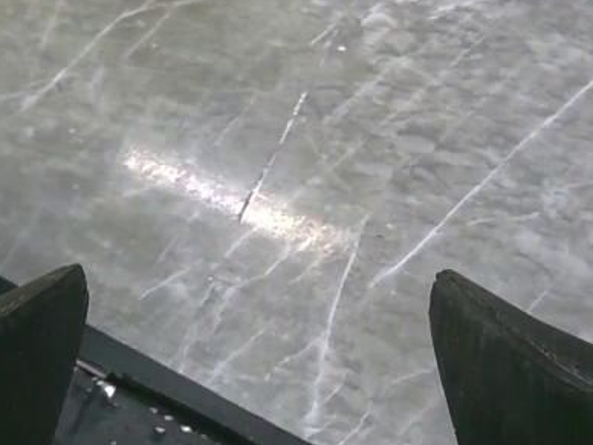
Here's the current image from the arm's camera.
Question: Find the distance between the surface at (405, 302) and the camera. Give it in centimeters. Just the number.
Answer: 38.9

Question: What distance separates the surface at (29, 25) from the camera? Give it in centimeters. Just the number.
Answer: 47.2

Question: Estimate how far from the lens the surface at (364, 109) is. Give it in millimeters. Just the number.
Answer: 425

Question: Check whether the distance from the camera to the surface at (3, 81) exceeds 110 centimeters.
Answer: Nope.

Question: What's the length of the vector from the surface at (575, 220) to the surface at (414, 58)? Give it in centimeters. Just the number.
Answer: 15.5

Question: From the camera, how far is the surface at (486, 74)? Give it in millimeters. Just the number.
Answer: 421

